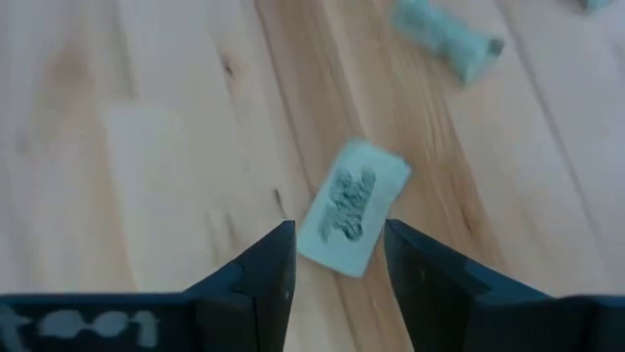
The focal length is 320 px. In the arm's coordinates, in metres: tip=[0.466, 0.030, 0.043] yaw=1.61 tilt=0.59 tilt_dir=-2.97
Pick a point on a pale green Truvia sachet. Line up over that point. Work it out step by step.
Pale green Truvia sachet: pixel (339, 230)
Spot straight below the gripper: (344, 240)
Offset right in the picture ≈ -0.003 m
Offset up in the picture ≈ 0.004 m
Picture right, in the arm's axes = (cos(yaw), sin(yaw)) = (cos(1.61), sin(1.61)) = (-0.039, 0.999)
Picture up, in the arm's axes = (-sin(yaw), cos(yaw)) = (-0.999, -0.039)
Move = offset right × picture right + offset up × picture up = -0.003 × (-0.039, 0.999) + 0.004 × (-0.999, -0.039) = (-0.004, -0.003) m
Goal = tip + move = (0.466, 0.030) + (-0.004, -0.003) = (0.462, 0.027) m
Distance to move = √((-0.004)² + (-0.003)²) = 0.005 m
Lined up already (within 0.02 m)? 0.005 < 0.02, so yes
